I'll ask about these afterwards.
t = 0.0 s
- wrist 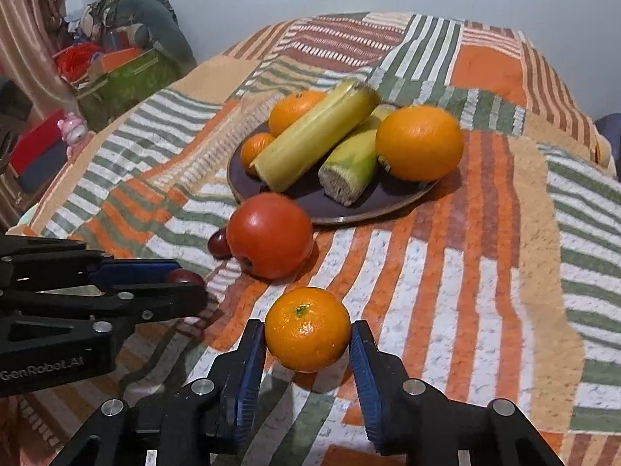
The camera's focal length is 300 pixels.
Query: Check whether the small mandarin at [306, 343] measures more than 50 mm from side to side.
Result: no
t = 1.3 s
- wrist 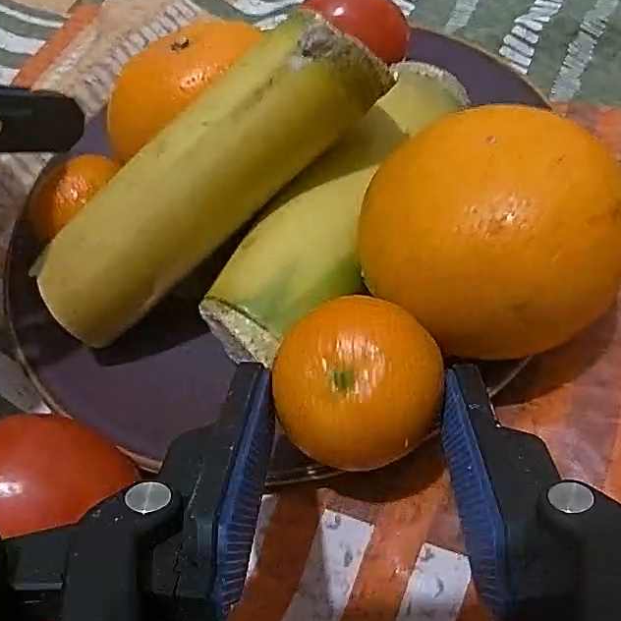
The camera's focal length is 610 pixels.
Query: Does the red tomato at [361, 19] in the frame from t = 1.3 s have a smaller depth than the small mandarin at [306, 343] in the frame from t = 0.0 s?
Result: no
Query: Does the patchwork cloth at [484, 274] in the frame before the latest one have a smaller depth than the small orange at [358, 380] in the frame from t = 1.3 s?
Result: no
